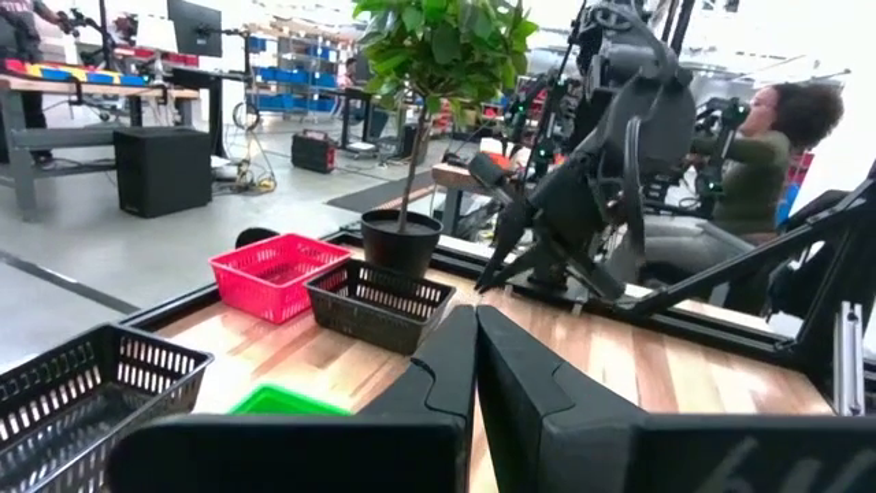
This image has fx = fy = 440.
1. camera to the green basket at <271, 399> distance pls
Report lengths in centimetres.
32.6 centimetres.
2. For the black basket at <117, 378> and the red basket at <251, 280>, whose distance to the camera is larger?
The red basket.
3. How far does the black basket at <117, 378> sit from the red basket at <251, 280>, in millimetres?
161 millimetres.
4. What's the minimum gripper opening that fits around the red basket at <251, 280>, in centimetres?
16.8 centimetres.
